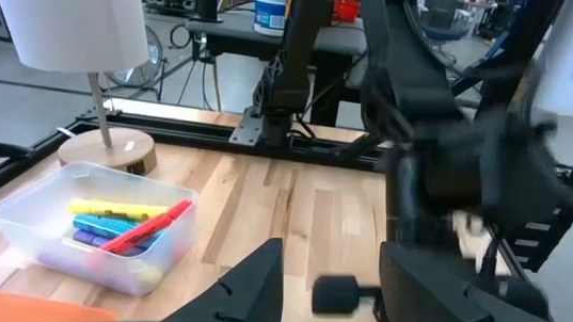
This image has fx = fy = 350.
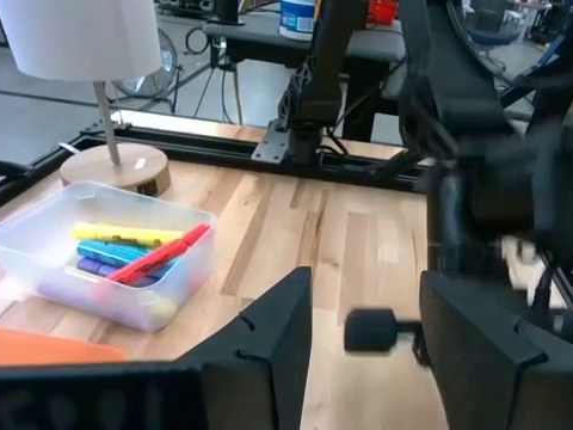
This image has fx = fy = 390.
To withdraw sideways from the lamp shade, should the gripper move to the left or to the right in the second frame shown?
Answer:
right
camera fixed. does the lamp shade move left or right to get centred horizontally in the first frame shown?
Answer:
right
